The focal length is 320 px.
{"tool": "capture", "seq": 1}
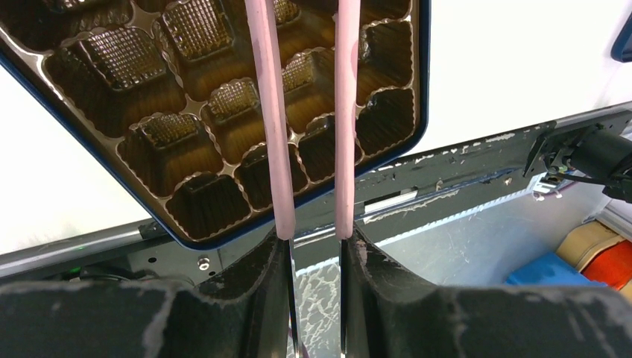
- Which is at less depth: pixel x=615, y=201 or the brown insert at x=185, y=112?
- The brown insert at x=185, y=112.
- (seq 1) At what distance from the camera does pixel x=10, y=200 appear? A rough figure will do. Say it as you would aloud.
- Nineteen centimetres.
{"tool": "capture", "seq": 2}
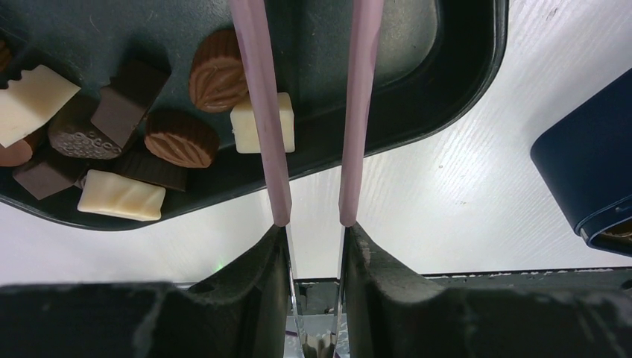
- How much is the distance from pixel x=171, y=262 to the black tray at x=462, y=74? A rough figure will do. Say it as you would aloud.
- Twenty-eight centimetres.
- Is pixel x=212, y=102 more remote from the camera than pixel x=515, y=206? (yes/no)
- No.
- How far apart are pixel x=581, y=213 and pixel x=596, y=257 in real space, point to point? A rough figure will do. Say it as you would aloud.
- Twenty-six centimetres.
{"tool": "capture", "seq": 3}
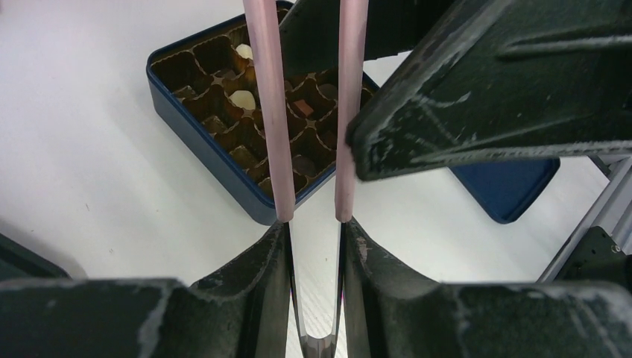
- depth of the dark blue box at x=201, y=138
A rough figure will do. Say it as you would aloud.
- Twenty-seven centimetres.
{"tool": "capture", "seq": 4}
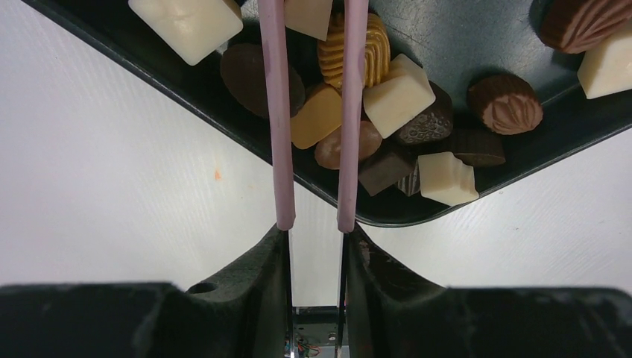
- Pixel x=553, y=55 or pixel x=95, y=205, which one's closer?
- Pixel x=553, y=55.
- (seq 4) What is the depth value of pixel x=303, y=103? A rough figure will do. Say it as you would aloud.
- Fourteen centimetres.
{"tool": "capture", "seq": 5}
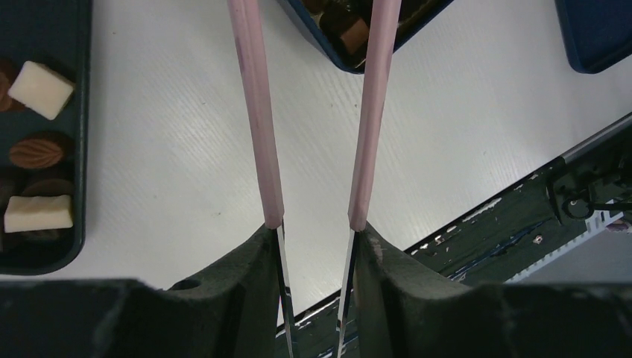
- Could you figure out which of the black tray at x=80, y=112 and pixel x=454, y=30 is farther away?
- Pixel x=454, y=30.
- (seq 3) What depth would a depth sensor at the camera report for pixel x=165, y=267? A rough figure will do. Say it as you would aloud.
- Twenty-seven centimetres.
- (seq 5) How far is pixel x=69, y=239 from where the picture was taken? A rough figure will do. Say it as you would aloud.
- Twenty-four centimetres.
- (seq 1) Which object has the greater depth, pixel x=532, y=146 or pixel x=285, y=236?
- Pixel x=532, y=146.
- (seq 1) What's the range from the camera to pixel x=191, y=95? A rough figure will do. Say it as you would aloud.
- Sixteen centimetres.
